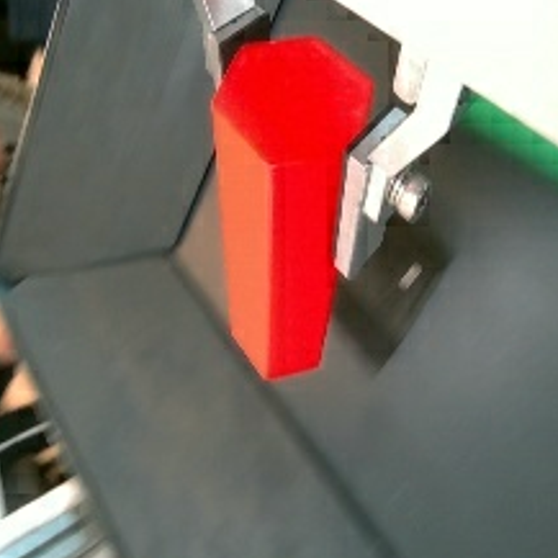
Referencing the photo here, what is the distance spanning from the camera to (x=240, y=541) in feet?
1.40

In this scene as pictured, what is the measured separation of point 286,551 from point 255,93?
0.40m

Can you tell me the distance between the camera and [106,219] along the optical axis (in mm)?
537

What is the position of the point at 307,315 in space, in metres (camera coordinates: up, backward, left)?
(-0.011, -0.159, -0.011)

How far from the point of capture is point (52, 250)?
0.55 metres

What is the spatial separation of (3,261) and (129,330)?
19.5 centimetres

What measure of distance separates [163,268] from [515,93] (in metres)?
0.54

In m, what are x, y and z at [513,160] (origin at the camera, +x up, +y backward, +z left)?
(0.080, -0.357, -0.211)

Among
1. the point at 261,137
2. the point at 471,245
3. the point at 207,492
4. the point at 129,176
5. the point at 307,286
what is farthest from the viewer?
the point at 129,176

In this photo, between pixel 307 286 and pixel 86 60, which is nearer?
pixel 307 286

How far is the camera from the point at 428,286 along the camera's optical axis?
393 mm

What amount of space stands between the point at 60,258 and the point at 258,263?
506 millimetres

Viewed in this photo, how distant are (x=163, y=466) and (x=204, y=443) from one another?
49mm

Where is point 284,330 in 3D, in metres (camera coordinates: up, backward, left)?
(-0.015, -0.161, -0.002)

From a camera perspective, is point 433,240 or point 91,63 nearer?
point 433,240

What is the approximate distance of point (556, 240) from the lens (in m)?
0.34

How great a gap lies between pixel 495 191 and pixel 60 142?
491mm

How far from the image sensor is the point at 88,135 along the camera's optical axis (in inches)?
19.39

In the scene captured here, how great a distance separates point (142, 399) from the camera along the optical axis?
0.48 meters

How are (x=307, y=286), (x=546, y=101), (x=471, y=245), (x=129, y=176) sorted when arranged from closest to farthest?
(x=546, y=101) < (x=307, y=286) < (x=471, y=245) < (x=129, y=176)

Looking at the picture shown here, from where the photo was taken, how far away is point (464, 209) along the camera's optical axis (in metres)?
0.38

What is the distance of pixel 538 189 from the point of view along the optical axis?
34.9 centimetres

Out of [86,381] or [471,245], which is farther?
[86,381]
